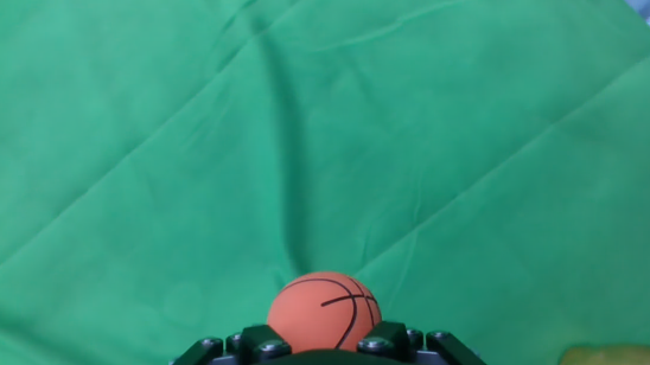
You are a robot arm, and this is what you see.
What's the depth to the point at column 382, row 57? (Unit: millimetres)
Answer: about 383 millimetres
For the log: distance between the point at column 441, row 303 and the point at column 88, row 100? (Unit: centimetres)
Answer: about 30.4 centimetres
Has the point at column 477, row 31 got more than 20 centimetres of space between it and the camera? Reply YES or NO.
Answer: YES
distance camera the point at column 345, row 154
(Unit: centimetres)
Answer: about 38.9 centimetres
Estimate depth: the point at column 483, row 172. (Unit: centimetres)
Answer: about 37.8 centimetres
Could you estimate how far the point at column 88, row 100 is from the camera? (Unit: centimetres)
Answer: about 41.0 centimetres
